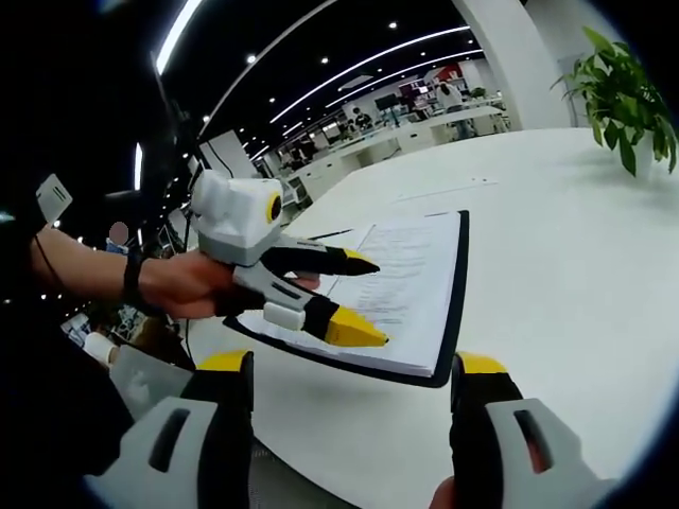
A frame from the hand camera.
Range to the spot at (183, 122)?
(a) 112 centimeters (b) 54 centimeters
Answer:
b
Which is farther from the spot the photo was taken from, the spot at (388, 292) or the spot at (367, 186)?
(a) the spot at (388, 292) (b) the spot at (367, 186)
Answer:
b
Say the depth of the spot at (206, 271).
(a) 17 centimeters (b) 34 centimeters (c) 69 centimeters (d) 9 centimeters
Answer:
a
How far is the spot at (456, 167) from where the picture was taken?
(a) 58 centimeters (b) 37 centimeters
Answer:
a
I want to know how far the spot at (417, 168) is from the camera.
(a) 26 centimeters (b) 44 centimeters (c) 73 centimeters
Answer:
c
